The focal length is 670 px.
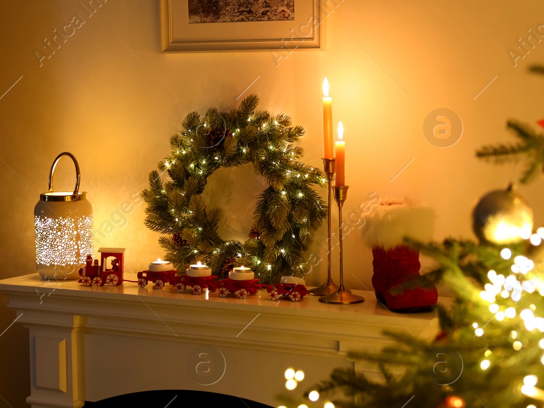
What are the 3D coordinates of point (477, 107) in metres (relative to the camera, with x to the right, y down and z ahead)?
(0.58, -0.27, 1.88)

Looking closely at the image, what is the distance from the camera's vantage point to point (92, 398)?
83.1 inches

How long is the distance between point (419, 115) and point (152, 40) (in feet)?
3.05

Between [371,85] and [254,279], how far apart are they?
26.3 inches

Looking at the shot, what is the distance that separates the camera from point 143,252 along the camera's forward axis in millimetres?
2332

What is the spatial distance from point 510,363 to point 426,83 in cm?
133

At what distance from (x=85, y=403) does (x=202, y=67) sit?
1.13 metres

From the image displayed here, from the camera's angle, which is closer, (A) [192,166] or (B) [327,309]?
(B) [327,309]

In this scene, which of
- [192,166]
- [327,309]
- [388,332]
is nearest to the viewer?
[388,332]

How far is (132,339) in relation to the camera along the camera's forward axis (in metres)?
2.04

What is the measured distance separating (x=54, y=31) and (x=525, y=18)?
156 centimetres

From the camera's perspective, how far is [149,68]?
7.54ft

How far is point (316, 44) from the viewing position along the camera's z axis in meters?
2.04

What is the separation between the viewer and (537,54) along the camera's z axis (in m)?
1.81

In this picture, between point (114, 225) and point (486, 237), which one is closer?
point (486, 237)

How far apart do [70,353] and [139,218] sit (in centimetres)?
50

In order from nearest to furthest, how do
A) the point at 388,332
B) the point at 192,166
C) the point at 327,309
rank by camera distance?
the point at 388,332 < the point at 327,309 < the point at 192,166

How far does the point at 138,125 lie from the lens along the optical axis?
233 cm

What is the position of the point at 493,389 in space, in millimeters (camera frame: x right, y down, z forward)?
(248, 208, 728)

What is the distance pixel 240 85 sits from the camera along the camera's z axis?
2.17 metres

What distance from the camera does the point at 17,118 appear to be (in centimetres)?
249

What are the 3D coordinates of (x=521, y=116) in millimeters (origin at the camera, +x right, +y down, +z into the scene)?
(690, -242, 1832)

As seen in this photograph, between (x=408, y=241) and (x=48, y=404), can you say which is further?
(x=48, y=404)
